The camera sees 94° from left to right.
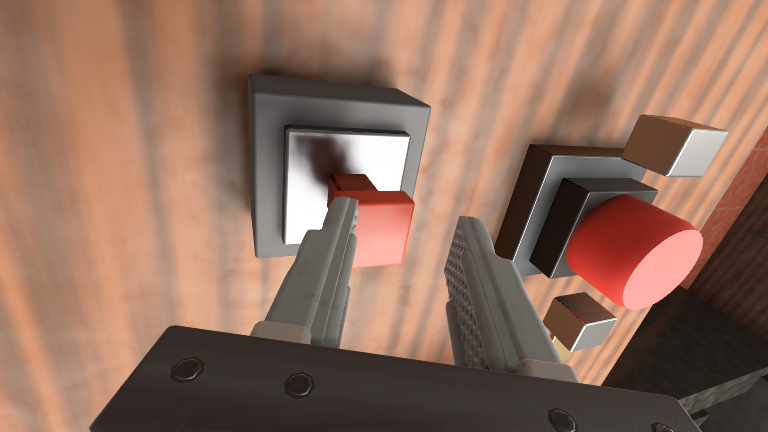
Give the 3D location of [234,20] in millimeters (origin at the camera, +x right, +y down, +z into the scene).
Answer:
(-85, -111, 203)

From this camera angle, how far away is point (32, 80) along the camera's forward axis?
186 mm

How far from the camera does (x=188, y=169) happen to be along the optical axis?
233mm

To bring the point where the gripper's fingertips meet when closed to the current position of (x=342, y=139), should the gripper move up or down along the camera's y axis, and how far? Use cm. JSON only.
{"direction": "up", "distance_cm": 4.9}

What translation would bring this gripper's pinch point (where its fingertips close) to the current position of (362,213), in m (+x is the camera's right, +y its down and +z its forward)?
(-0.018, -0.010, 0.005)

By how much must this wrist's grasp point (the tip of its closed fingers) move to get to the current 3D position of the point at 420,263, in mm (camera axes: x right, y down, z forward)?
(27, 38, 195)

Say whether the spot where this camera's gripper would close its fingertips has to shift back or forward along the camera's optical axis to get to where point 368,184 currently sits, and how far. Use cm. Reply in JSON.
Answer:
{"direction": "forward", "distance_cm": 4.0}

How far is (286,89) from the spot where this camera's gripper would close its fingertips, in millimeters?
102

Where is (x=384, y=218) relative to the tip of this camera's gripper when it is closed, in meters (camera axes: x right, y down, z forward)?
(-0.008, -0.007, 0.011)

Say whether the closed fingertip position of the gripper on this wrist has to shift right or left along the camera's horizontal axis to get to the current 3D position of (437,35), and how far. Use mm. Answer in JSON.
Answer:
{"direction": "right", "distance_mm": 29}

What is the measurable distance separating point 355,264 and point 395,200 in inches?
1.43

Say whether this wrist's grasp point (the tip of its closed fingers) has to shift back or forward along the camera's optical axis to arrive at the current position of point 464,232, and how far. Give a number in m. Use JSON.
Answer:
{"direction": "back", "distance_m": 0.018}

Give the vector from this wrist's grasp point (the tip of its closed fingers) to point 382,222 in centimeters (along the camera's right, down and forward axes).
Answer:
(-0.9, -0.5, 1.1)

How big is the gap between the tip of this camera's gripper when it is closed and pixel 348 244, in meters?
0.043

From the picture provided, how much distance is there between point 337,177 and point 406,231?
0.051 meters

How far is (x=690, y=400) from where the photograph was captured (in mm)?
1605

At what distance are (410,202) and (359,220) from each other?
25 mm

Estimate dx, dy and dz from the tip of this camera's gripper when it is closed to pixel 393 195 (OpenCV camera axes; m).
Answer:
(-0.004, -0.018, 0.015)

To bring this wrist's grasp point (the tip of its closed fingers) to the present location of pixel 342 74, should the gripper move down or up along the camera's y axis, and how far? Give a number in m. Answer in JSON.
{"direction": "up", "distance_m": 0.102}

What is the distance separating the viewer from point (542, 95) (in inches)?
11.90
